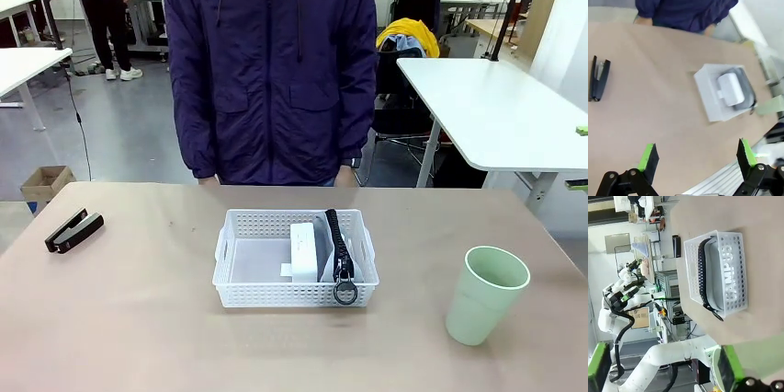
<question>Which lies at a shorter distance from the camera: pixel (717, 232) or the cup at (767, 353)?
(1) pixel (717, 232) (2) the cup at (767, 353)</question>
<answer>2</answer>
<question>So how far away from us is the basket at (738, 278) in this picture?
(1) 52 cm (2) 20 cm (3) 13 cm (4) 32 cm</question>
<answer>1</answer>
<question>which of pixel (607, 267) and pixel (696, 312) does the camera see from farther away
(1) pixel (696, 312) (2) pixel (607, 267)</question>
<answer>2</answer>
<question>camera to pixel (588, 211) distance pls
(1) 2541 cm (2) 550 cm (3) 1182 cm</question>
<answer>2</answer>
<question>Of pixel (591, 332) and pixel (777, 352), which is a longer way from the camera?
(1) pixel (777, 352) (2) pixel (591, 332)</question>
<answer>2</answer>
